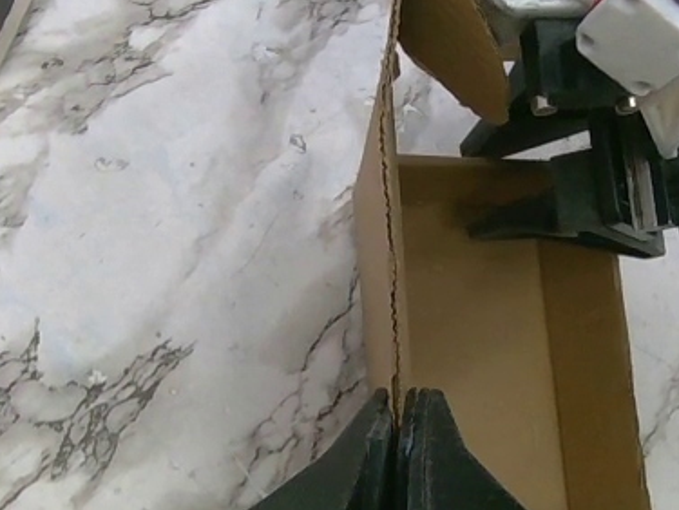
The z-distance from the camera to pixel (629,406) is twenty-nine centimetres.
Looking through the camera, pixel (102,290) is about thirty centimetres away.
Along the camera's viewing axis, pixel (449,281) is thirty-two centimetres out.
From where the picture was taken, pixel (239,234) is about thirty-two centimetres away.
The photo places pixel (174,219) at a depth of thirty-one centimetres.
Measured from the camera, pixel (107,94) is thirty-two centimetres away.
